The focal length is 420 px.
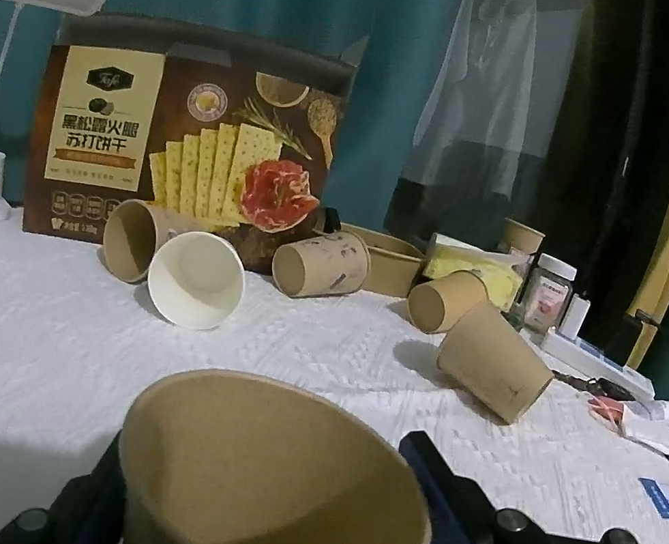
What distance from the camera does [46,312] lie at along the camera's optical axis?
0.806ft

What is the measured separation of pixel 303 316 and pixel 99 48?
349mm

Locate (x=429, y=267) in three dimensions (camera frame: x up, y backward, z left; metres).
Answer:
(0.007, -0.517, -0.119)

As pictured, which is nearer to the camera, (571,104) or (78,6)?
(78,6)

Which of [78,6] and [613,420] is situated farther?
[613,420]

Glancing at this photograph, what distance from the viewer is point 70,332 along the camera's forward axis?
236 mm

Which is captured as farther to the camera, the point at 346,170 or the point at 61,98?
the point at 346,170

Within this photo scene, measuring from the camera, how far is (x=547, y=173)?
1.170m

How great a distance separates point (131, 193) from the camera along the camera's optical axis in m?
0.398

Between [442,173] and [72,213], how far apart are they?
1.201 metres

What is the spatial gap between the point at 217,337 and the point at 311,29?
1.455 ft

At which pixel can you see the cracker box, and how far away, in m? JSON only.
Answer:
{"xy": [189, 138], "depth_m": 0.397}

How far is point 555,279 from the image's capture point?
1.892 ft

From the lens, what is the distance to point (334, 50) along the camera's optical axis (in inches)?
20.24

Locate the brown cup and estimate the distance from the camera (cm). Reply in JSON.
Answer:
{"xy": [264, 534], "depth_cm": 11.1}

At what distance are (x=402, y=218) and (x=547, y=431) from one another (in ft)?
2.737

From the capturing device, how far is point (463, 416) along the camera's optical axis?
296 mm

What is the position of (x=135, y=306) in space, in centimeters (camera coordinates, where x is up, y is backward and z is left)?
(-2.5, -30.1, 15.6)

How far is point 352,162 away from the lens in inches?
21.95
